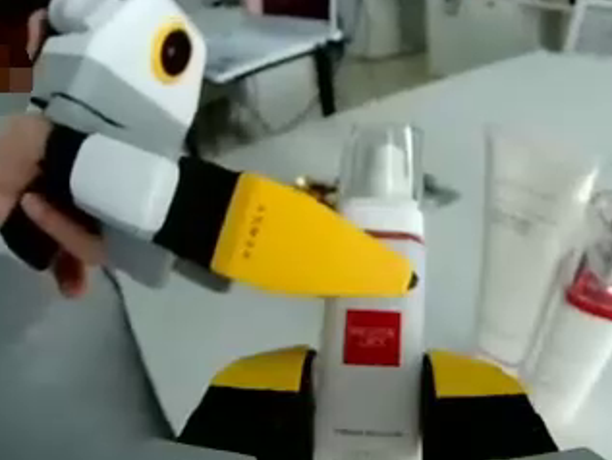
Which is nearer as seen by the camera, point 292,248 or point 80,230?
point 292,248

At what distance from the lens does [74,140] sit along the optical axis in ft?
0.377

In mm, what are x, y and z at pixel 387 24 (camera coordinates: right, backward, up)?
(685, -3239, 1809)

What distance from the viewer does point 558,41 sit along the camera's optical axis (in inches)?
82.09

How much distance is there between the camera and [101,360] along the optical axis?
329mm

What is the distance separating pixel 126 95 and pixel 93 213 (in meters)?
0.063

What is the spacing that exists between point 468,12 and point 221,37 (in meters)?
2.357

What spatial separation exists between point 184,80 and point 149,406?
0.256 metres

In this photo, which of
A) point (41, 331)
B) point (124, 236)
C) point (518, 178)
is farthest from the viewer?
point (41, 331)

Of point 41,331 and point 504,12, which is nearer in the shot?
point 41,331

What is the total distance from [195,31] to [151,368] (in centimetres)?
27.0

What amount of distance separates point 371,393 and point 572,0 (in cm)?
280.2

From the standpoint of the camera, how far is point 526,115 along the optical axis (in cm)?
61.2

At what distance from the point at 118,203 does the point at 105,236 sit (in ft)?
0.124

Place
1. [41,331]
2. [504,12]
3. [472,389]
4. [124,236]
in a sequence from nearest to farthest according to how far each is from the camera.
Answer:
[472,389] → [124,236] → [41,331] → [504,12]

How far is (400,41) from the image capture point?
10.808ft

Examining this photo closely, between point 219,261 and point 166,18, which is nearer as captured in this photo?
point 219,261

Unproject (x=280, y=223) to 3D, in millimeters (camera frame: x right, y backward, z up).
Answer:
(-6, -99, 2)

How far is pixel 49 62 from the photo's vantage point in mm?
137

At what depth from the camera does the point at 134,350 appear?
0.346 meters

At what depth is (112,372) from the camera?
32.1cm

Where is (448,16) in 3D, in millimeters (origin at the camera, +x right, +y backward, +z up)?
(1019, -2560, 1548)

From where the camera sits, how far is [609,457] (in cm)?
18.5
